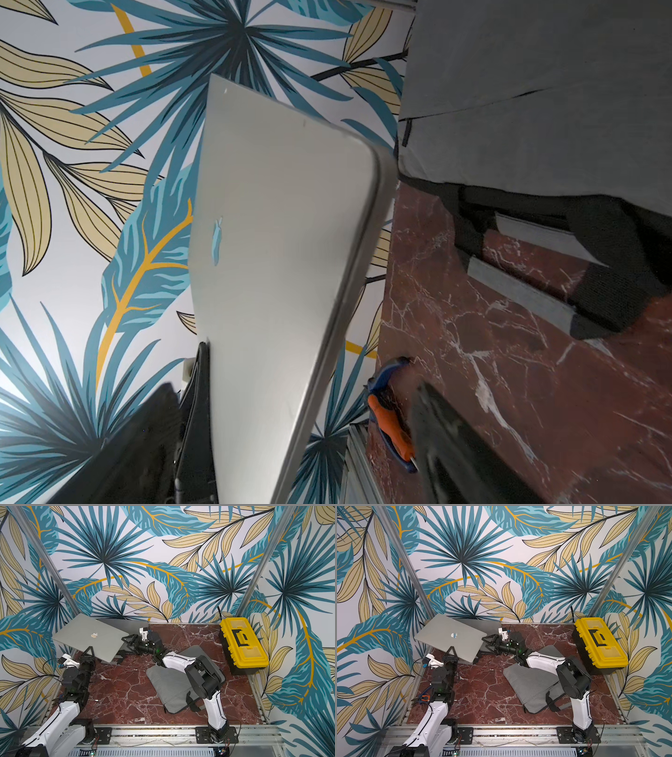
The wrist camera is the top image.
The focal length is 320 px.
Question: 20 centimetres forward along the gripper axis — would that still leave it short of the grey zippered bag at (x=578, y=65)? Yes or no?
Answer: No

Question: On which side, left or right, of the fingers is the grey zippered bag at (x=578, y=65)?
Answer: right

